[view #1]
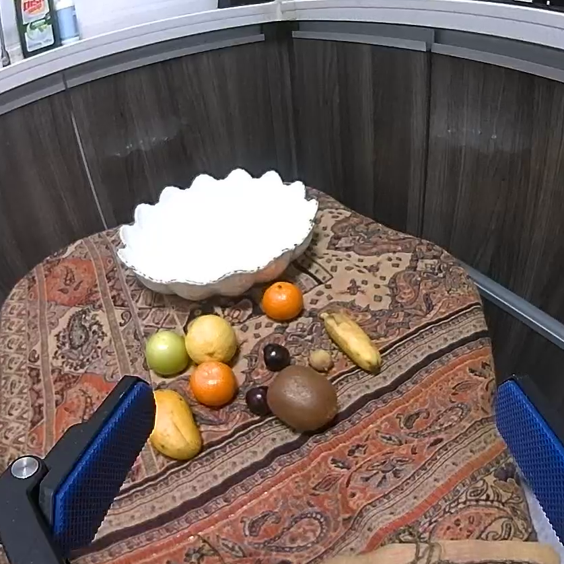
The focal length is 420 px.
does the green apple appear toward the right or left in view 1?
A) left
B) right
A)
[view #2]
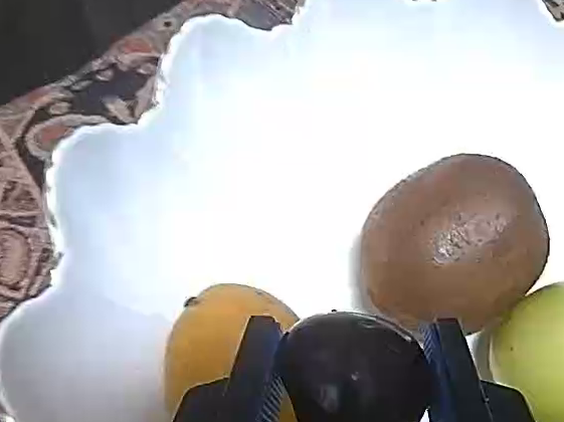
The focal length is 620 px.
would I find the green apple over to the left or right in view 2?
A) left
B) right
B)
